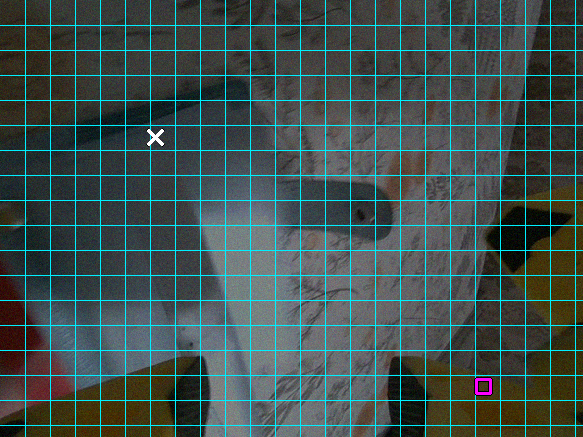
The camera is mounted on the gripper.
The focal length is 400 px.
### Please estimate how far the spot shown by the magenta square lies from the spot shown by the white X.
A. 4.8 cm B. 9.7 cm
B

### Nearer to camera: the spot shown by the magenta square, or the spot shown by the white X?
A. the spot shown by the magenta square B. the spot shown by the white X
A

